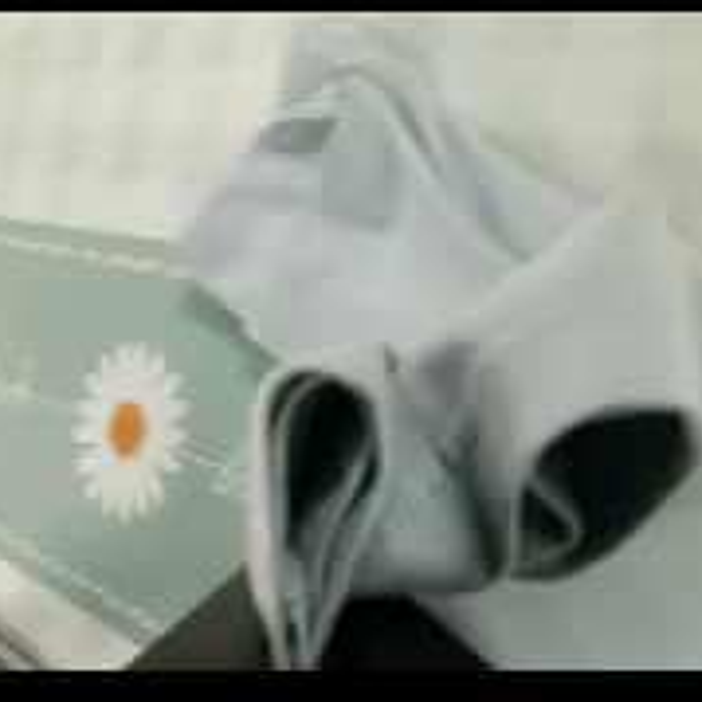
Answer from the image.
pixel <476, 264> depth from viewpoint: 44.8 centimetres
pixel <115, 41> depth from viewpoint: 67.3 centimetres
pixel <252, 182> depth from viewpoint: 54.7 centimetres
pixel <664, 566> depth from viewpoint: 38.6 centimetres
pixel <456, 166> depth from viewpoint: 46.9 centimetres
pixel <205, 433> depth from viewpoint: 56.7 centimetres
